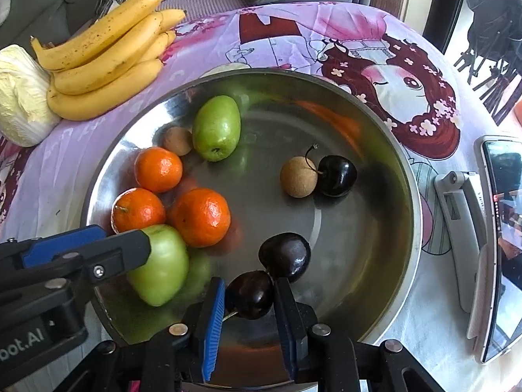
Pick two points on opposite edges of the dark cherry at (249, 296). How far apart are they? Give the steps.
Actual size ≈ 2.5 cm
Edge pixels: (249, 271), (249, 319)
Size in the image = 319 - 271 = 48 px
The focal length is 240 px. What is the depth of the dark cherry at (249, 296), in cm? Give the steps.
Distance from the camera = focal length * actual size / size in the image = 240 * 2.5 / 48 = 12.5 cm
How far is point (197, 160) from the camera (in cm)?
18.5
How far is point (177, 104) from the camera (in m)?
0.181
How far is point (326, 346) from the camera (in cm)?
6.8
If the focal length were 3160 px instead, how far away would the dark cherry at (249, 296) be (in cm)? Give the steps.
Distance from the camera = focal length * actual size / size in the image = 3160 * 2.5 / 48 = 164.6 cm
